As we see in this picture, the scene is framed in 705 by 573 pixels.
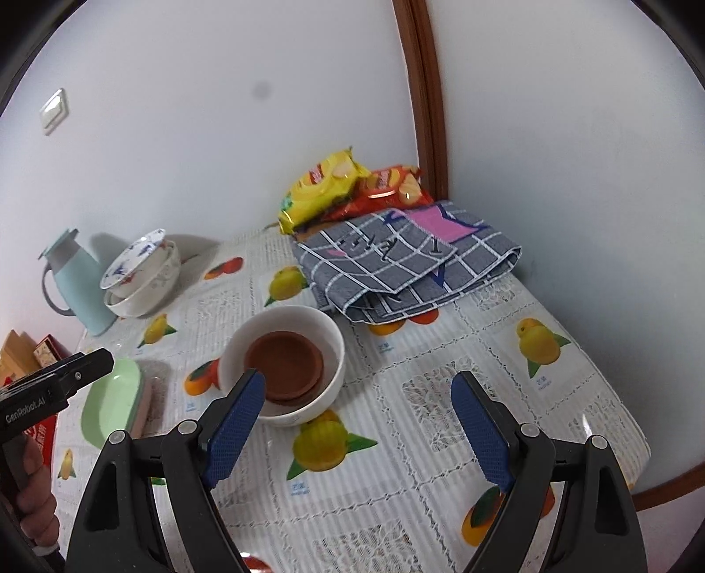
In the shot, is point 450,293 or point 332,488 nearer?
point 332,488

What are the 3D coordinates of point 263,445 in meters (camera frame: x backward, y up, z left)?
(-0.225, -0.141, 0.092)

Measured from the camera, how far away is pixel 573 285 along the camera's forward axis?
13.20 inches

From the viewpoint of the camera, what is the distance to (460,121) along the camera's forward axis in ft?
1.443

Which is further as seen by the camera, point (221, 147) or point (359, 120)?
point (359, 120)

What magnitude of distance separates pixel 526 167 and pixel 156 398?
0.651m

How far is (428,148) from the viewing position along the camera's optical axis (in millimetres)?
543

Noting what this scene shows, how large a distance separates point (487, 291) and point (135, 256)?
2.194 feet

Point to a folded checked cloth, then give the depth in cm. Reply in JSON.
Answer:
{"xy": [406, 260], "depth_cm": 33.8}

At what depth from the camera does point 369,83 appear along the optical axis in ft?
1.438

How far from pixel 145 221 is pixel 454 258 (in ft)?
2.021

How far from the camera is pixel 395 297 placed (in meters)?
0.303

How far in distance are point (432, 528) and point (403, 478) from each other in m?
0.053

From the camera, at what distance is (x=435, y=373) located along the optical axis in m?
0.250

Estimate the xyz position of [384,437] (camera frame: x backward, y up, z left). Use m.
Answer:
(-0.218, -0.121, -0.023)

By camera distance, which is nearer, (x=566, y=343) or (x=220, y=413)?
(x=220, y=413)

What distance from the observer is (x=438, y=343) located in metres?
0.276

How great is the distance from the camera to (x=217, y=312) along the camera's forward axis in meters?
0.371
